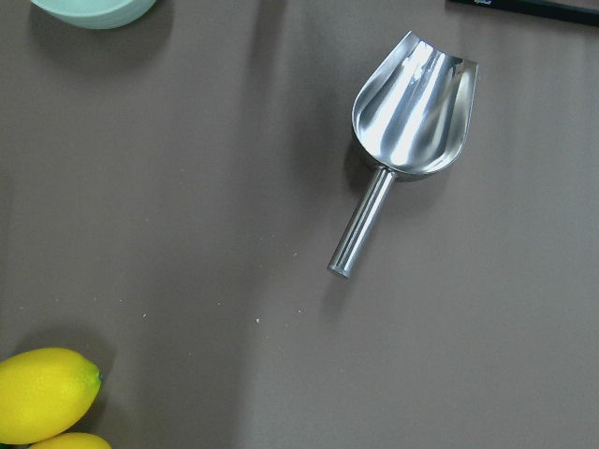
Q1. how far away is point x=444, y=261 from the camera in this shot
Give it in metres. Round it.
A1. Around 0.38 metres.

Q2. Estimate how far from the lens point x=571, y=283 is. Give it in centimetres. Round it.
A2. Around 38 centimetres.

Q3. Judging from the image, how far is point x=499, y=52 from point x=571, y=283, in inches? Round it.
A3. Around 9 inches.

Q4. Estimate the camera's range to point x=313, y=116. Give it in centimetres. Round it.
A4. Around 40 centimetres.

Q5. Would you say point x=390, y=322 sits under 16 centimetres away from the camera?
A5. No.

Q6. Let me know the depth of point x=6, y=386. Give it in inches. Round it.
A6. Around 12 inches.

